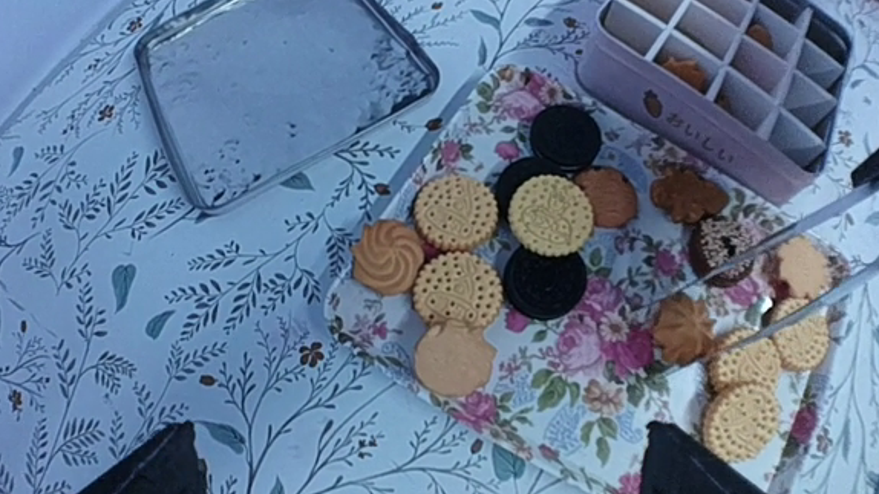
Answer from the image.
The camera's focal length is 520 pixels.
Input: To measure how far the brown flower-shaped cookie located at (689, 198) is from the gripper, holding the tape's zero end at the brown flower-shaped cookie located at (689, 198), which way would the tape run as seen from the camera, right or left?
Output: Left
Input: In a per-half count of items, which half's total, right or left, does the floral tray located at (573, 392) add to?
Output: Right
